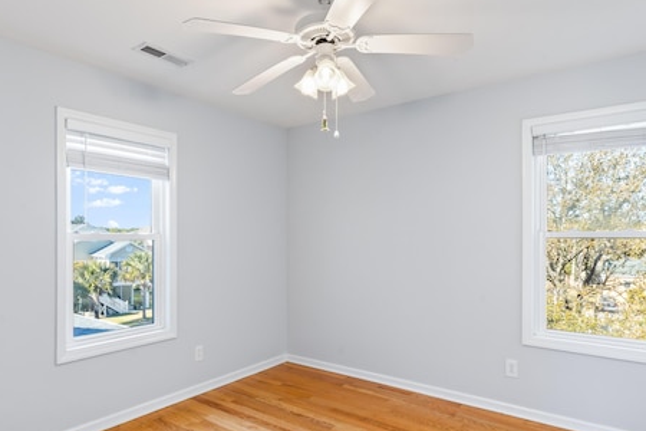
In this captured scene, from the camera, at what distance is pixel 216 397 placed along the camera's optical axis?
3366 mm

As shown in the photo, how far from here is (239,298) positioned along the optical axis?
390 centimetres

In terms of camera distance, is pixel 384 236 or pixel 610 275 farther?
pixel 384 236

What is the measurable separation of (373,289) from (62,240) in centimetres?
255

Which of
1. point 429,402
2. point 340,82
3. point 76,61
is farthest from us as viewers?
point 429,402

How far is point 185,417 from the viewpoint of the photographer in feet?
9.70

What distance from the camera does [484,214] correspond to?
3387 millimetres

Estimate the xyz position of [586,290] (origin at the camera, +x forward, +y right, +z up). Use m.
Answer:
(3.10, 1.83, -0.54)

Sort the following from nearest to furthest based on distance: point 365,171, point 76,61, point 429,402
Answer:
point 76,61
point 429,402
point 365,171

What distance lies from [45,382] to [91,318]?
50cm

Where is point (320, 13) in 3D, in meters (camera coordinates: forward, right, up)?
(2.07, -0.02, 0.94)

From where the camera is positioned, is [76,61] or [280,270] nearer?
[76,61]

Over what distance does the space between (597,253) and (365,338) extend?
1.93 m

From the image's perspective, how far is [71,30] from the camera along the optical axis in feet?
7.73

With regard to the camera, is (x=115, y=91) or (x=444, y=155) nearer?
(x=115, y=91)

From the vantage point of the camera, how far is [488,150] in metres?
3.40

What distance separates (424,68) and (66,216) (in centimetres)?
257

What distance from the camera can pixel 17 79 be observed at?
2448mm

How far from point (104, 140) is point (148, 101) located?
480 mm

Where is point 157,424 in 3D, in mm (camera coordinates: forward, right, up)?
(2825, -1169, -1471)

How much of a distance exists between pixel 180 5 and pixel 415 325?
9.56 feet

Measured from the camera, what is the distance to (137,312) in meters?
3.16

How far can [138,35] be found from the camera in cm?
243
